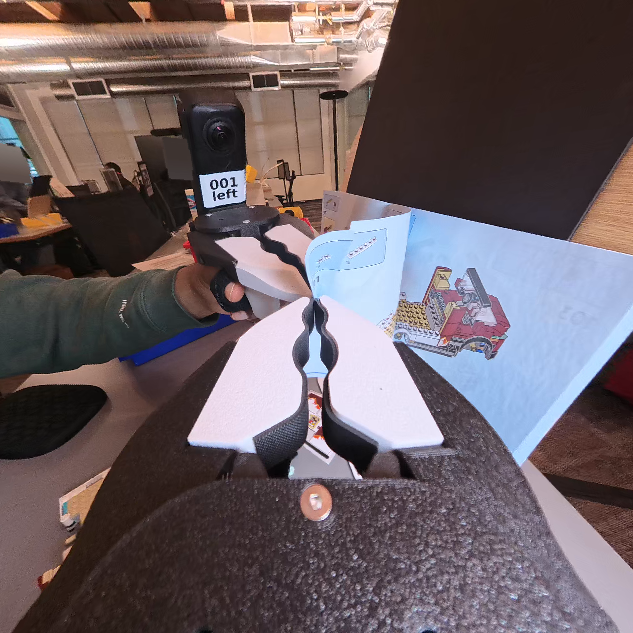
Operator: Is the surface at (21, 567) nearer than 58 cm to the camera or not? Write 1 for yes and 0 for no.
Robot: 1
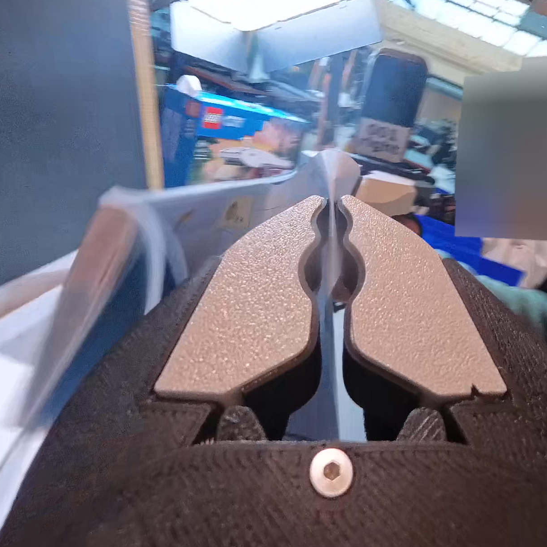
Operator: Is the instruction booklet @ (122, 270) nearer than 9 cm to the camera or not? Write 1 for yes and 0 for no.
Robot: 0
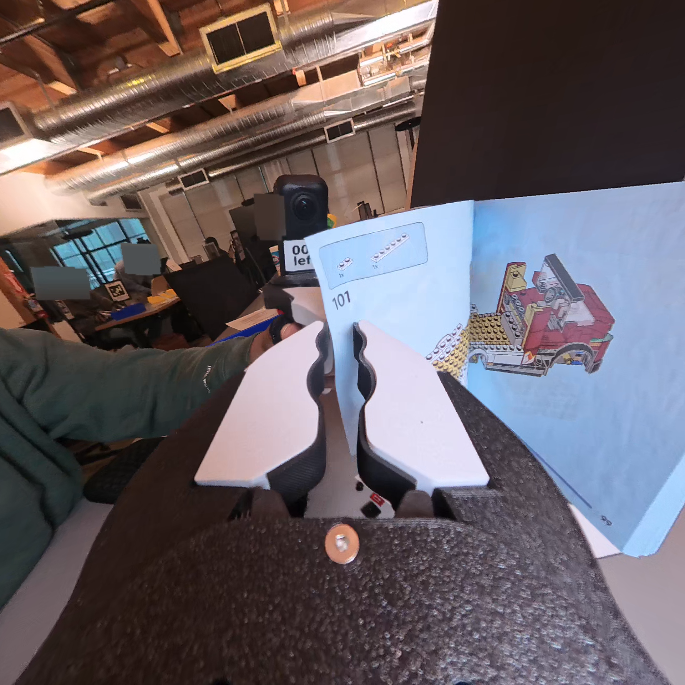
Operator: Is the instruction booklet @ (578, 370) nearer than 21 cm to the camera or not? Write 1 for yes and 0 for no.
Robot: 1
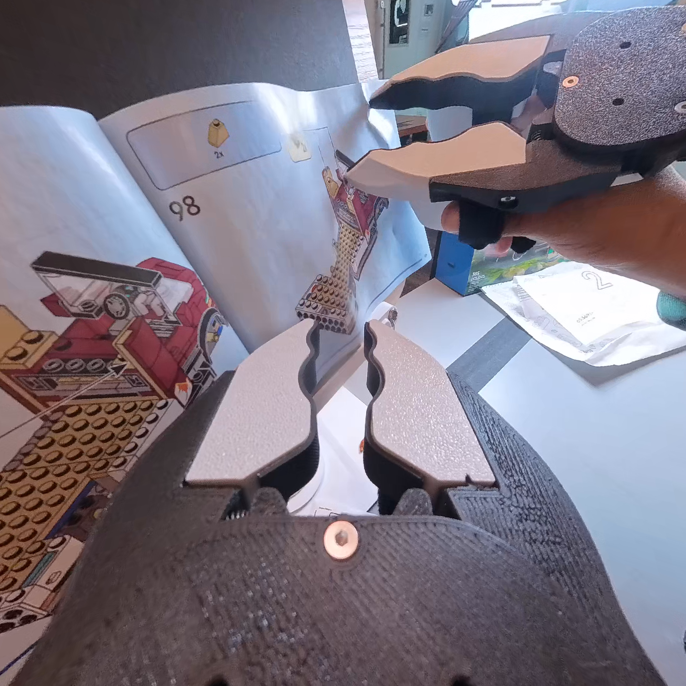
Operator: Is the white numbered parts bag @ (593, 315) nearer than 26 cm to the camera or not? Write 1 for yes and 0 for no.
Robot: 0
